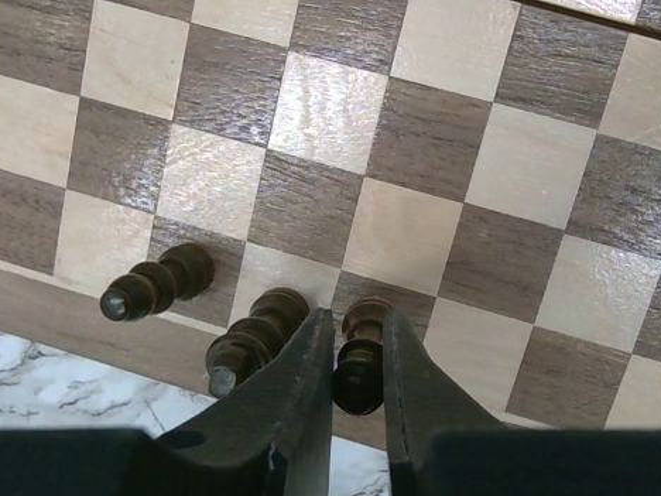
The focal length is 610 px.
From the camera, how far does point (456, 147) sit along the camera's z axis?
175 millimetres

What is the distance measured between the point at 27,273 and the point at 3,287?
0.035ft

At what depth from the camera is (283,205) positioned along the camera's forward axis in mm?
189

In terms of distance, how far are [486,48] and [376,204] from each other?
55mm

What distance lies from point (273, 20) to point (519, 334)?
0.12 m

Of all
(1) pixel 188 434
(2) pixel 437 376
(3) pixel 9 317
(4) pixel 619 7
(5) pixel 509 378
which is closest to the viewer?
(1) pixel 188 434

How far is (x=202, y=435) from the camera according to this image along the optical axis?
76 mm

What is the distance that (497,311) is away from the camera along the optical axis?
7.17 inches

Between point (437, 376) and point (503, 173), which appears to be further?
point (503, 173)

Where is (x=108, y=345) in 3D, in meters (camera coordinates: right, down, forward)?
(-0.073, 0.032, 0.211)

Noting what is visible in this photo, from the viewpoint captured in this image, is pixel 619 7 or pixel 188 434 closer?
pixel 188 434

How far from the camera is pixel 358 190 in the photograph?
0.18 metres

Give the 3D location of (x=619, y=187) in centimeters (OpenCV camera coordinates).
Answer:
(8.3, -1.7, 16.8)

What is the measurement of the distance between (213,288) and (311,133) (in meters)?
0.06

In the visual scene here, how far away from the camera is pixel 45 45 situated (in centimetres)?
19.5

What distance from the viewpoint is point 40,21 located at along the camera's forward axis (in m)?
0.19

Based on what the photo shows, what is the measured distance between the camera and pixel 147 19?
0.19 metres

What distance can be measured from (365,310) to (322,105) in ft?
0.20

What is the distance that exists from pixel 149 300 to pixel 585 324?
0.12 m

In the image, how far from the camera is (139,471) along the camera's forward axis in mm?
39

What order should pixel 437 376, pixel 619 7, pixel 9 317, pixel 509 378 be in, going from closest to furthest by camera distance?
pixel 437 376 → pixel 619 7 → pixel 509 378 → pixel 9 317

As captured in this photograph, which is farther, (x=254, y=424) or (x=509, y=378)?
(x=509, y=378)

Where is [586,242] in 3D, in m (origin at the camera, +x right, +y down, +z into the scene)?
(0.075, -0.002, 0.173)
